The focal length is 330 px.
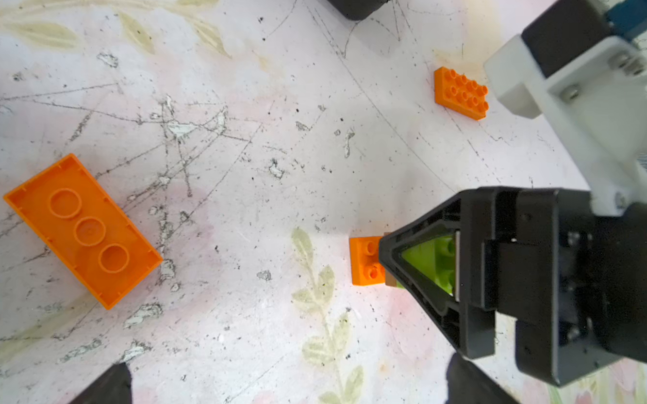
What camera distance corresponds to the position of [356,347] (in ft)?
0.760

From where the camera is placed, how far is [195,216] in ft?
0.596

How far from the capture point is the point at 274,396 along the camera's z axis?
19.4cm

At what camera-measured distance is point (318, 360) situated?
8.42 inches

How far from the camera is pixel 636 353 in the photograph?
127mm

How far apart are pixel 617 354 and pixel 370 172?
6.47 inches

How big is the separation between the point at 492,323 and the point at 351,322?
103 millimetres

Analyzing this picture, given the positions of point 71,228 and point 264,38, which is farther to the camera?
point 264,38

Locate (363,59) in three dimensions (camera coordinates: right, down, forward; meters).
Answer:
(0.032, -0.111, 0.275)

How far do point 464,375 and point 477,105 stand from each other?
0.301m

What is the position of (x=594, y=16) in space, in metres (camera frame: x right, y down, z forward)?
(0.108, -0.070, 0.143)

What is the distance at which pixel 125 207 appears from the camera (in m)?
0.162

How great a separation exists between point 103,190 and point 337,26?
209 millimetres

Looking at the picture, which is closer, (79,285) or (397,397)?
(79,285)

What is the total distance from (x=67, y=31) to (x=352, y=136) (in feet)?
0.614

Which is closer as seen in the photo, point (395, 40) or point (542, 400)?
point (395, 40)

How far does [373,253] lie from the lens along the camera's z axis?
0.236 m

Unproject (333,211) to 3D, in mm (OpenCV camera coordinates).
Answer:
(6, 6, 237)

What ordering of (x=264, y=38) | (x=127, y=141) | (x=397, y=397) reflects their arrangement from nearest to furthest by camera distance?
(x=127, y=141) → (x=264, y=38) → (x=397, y=397)

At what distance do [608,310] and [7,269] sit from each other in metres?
0.242

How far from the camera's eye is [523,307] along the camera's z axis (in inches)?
5.05

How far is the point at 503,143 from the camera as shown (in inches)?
14.76

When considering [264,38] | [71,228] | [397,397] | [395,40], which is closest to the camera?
[71,228]
